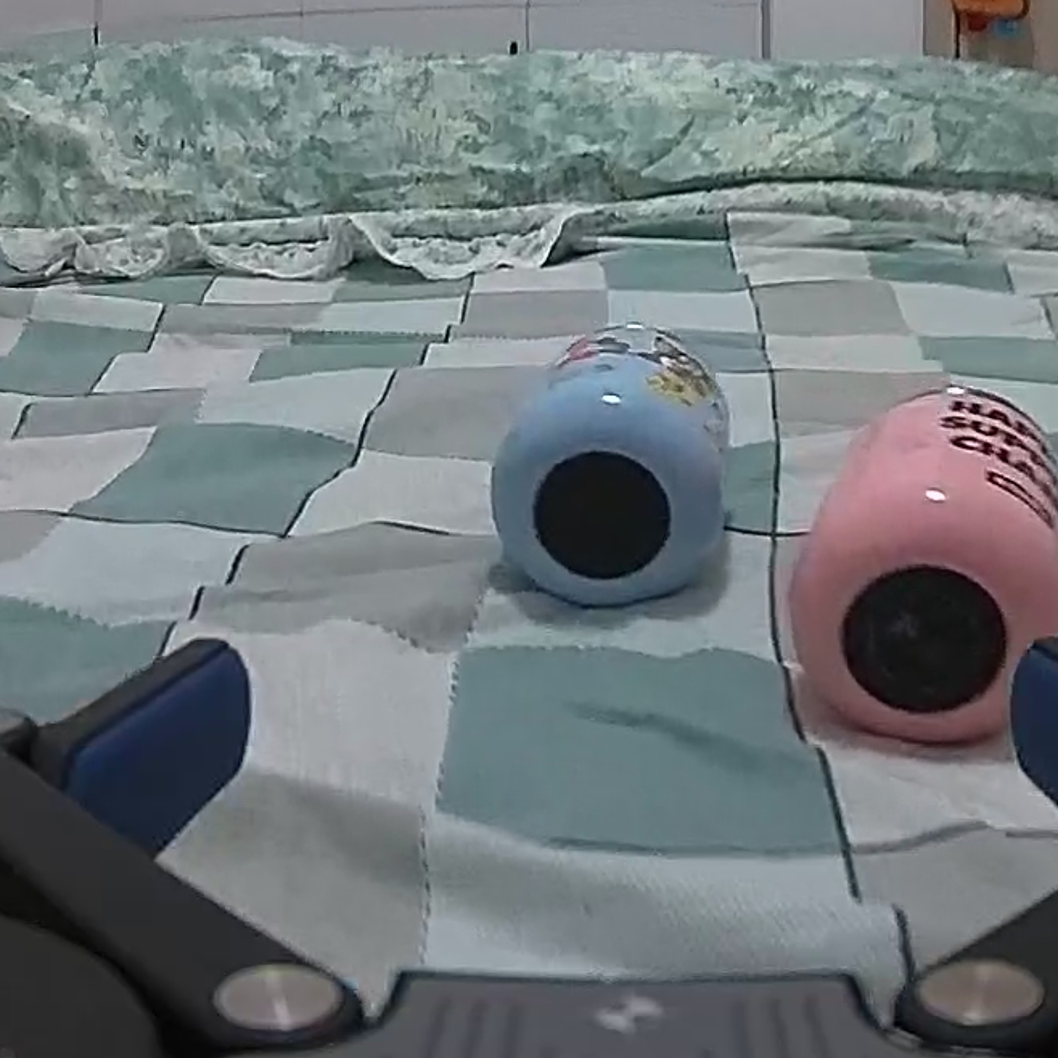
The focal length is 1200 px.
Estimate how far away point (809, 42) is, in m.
2.220
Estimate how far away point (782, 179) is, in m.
1.039
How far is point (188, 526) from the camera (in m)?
0.469
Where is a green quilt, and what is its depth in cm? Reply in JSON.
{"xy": [515, 142], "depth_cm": 107.9}
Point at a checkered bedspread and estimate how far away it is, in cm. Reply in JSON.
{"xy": [611, 777], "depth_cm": 30.7}
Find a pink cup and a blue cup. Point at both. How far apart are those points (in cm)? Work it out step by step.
Pink cup: at (933, 592), depth ~ 31.2 cm
Blue cup: at (611, 479), depth ~ 40.0 cm
Difference across the image ~ 9.1 cm
Depth difference = 40.0 - 31.2 = 8.8 cm
Total distance = sqrt(difference across the image**2 + depth difference**2) = sqrt(9.1**2 + 8.8**2) = 12.7 cm
